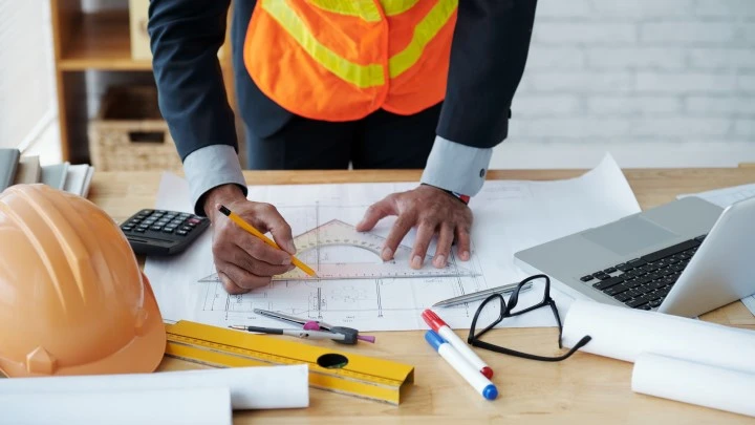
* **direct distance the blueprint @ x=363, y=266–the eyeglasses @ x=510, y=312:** 19 centimetres
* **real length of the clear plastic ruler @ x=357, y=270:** 31 centimetres
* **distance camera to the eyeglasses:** 144 centimetres
